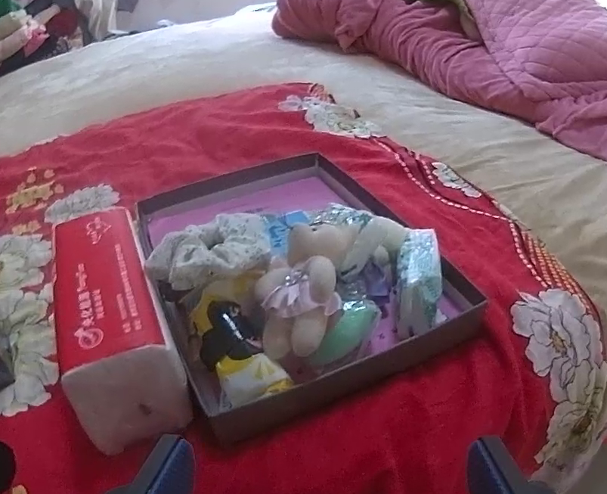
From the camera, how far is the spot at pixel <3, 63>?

1.573 metres

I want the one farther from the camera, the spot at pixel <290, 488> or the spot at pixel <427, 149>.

The spot at pixel <427, 149>

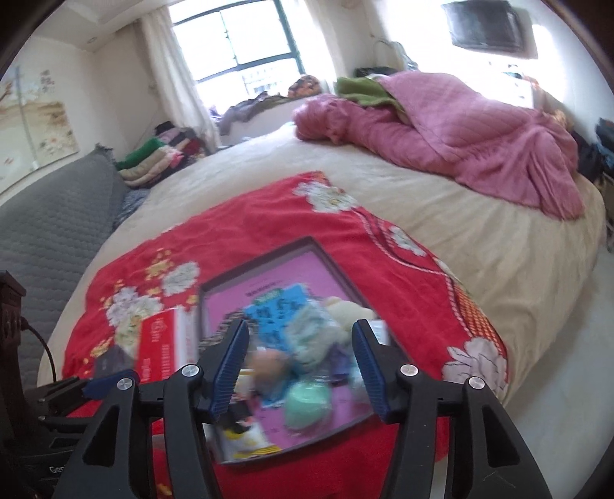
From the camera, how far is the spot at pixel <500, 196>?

0.396 metres

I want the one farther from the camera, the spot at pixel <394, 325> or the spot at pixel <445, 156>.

The spot at pixel <445, 156>

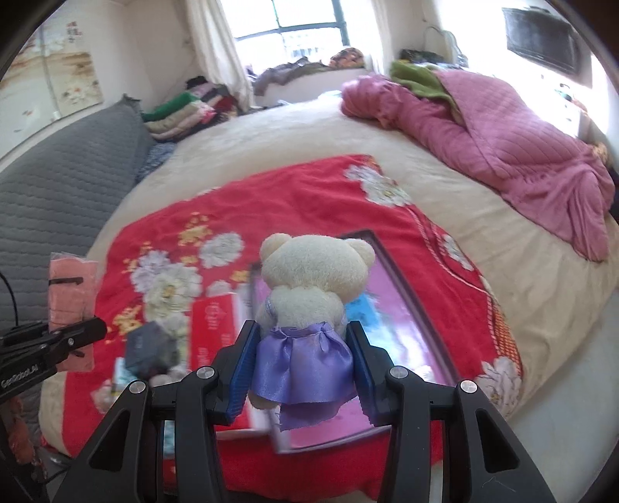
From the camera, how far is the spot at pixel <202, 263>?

0.481 metres

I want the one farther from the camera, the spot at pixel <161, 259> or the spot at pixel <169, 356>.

The spot at pixel <161, 259>

